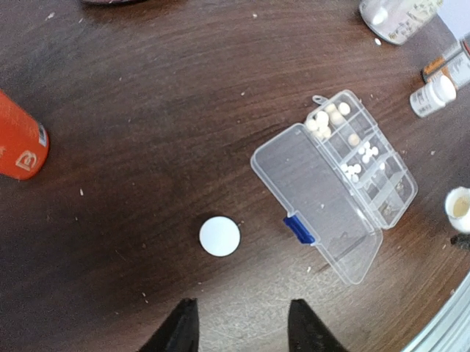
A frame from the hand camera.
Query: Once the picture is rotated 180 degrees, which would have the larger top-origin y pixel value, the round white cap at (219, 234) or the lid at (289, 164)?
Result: the lid
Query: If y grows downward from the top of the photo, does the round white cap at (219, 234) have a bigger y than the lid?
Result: yes
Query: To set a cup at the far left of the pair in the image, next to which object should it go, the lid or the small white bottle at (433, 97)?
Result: the lid
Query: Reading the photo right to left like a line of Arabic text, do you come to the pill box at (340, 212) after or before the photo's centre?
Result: before
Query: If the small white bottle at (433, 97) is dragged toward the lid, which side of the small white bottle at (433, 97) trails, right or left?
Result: right
